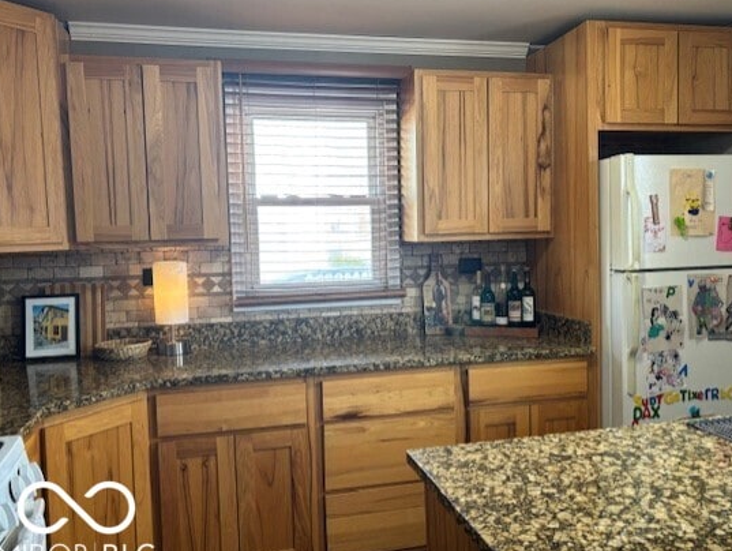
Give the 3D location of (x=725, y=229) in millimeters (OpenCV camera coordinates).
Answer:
(1469, -186, 2623)

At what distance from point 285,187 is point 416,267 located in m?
0.74

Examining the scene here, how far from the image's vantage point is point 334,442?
101 inches

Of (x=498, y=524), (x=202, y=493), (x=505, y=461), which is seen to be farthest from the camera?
(x=202, y=493)

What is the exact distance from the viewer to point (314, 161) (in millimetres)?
3042

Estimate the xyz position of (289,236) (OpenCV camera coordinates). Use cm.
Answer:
(-35, -18, 303)

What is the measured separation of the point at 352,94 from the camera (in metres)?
3.05

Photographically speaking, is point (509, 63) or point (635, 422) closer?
point (635, 422)

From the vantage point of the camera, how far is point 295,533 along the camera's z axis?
8.35 feet

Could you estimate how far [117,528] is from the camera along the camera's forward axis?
2.25m

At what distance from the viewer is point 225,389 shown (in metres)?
2.45

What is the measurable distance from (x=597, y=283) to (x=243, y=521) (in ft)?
5.60

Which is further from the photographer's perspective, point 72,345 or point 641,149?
point 641,149

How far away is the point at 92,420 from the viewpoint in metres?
2.19

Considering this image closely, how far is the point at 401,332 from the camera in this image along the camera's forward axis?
3.17 meters

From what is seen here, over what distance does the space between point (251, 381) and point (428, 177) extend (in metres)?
1.16

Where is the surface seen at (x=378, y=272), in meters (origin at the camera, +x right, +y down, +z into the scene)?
(0.06, -0.02, 3.15)

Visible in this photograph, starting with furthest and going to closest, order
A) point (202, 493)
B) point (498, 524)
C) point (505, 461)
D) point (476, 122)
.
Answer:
point (476, 122), point (202, 493), point (505, 461), point (498, 524)

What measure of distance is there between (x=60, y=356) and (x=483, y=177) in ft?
6.40

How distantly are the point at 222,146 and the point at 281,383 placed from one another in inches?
39.2

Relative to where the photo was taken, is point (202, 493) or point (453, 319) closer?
point (202, 493)

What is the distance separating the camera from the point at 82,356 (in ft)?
9.15

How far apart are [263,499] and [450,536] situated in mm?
1324
